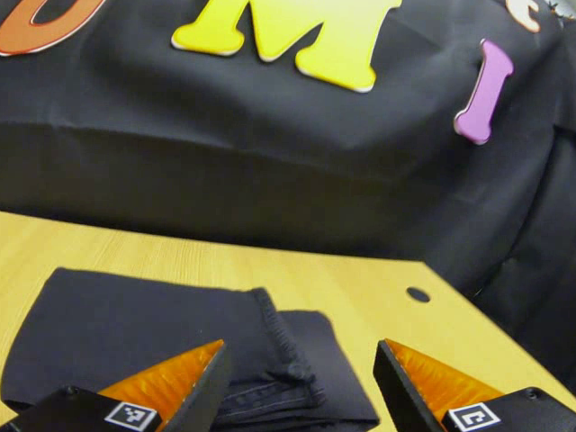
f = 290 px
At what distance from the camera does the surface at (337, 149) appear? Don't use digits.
Forty-nine centimetres.
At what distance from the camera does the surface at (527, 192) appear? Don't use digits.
Sixty-seven centimetres.
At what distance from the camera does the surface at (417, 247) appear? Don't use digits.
Sixty-eight centimetres.
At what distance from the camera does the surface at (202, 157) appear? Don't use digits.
Forty-four centimetres.
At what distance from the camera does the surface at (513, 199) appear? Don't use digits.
Sixty-nine centimetres.
